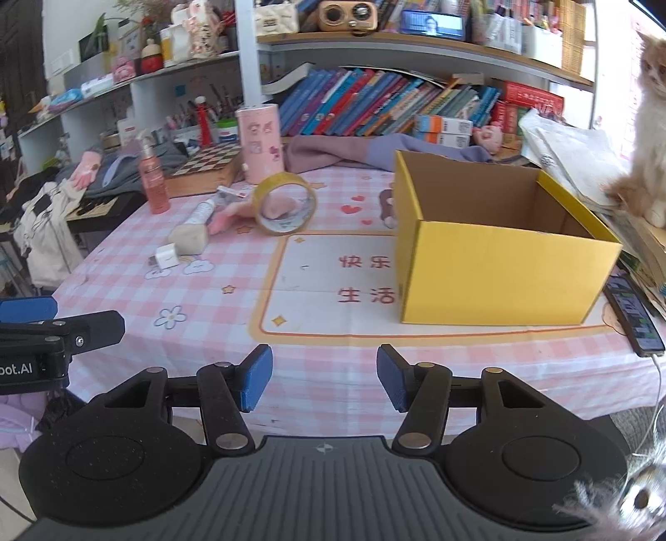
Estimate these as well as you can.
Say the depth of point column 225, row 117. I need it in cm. About 84.3 cm.
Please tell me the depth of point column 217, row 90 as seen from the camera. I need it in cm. About 84.8 cm.
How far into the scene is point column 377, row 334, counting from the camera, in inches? About 11.6 in.
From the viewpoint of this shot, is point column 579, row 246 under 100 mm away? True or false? False.
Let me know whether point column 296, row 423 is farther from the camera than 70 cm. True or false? False.
